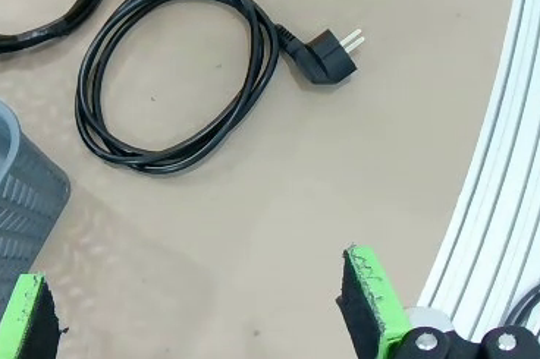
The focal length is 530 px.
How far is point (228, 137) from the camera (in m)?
0.384
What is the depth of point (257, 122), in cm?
38.7
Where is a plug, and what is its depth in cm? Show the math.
Location: (323, 60)
Edge pixels: (318, 84), (321, 34)
Span in pixels = √((321 − 318)² + (84 − 34)²) = 50 px
Real span ≈ 3.6 cm
Depth = focal length × real span / span in pixels = 530 × 3.6 / 50 = 38.2 cm
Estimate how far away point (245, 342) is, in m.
0.340
